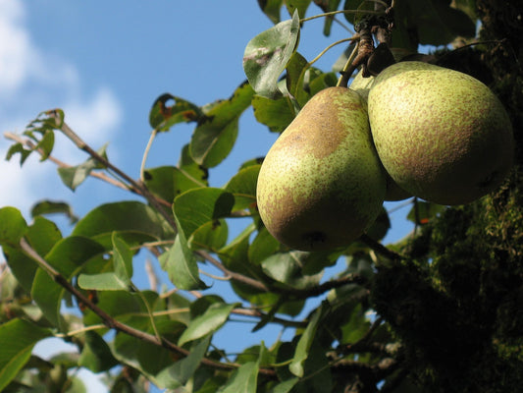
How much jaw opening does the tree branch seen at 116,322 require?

0.006 m

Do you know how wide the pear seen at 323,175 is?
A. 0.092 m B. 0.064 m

B. 0.064 m

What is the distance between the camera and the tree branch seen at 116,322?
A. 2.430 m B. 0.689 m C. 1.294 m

B. 0.689 m

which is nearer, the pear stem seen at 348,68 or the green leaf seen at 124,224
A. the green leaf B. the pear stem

B. the pear stem

